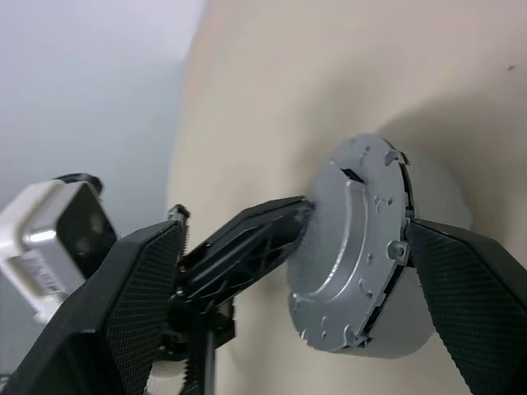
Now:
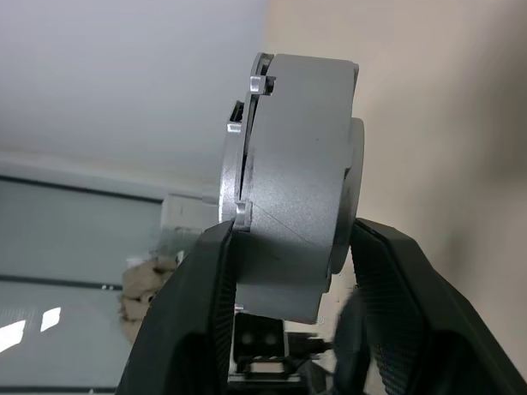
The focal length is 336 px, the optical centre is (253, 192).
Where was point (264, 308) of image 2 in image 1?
moved
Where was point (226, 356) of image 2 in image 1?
on the gripper
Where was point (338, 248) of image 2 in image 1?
on the gripper
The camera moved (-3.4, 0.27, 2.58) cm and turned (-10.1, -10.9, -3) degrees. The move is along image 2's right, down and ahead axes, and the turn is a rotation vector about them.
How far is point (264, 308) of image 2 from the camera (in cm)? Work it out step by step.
Same point in image 1: it moved, so can't triangulate
Estimated depth ~ 9.8 cm
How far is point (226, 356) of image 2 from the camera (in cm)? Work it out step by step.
Same point in image 1: it moves with the camera, so can't triangulate
Estimated depth ~ 6.9 cm
